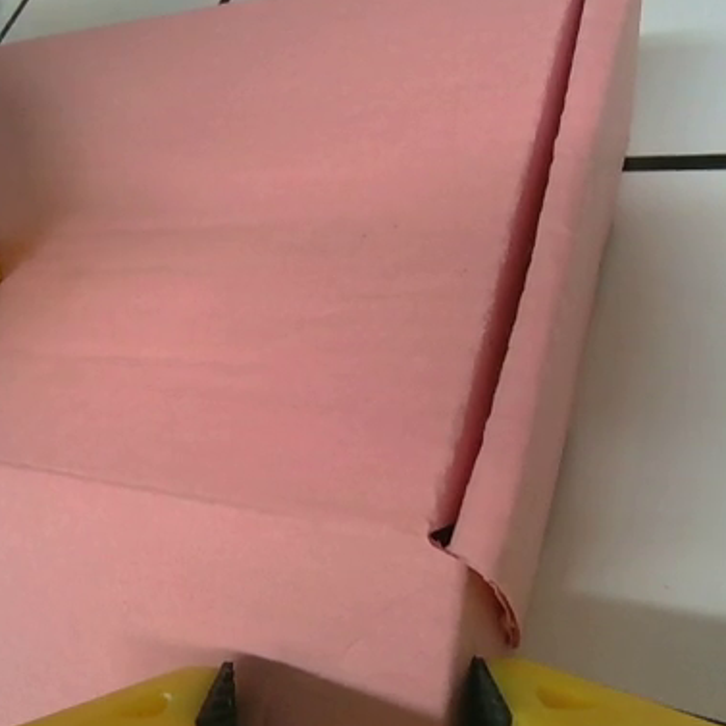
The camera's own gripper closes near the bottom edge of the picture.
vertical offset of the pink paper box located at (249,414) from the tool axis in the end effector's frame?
2.7 cm up.

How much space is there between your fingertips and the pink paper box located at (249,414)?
Approx. 4.0 cm.

